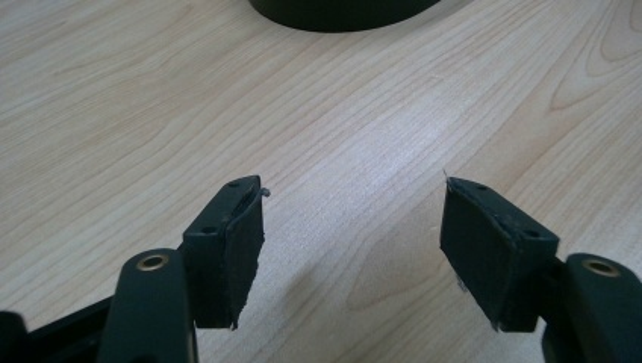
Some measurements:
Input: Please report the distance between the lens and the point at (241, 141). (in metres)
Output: It's about 0.160 metres away.
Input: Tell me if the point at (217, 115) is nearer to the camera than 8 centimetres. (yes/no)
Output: No.
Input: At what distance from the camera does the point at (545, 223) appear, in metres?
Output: Somewhere near 0.123 metres.
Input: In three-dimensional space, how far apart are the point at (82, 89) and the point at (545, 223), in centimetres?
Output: They're about 24.7 centimetres apart.
